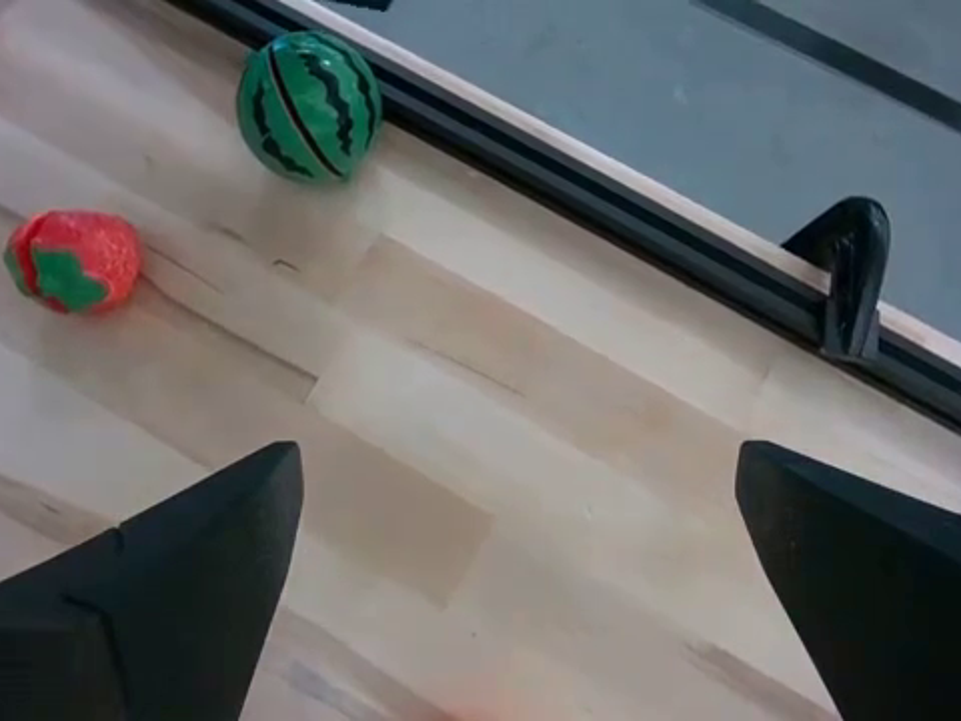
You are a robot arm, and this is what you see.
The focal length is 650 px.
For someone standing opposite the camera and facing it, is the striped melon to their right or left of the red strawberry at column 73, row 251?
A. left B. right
A
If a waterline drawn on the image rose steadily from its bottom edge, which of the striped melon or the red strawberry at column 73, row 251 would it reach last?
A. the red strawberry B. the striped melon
B
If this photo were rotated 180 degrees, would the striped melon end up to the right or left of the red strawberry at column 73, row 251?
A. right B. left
B
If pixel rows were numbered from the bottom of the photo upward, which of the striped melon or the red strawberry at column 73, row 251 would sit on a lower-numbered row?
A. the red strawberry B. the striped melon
A
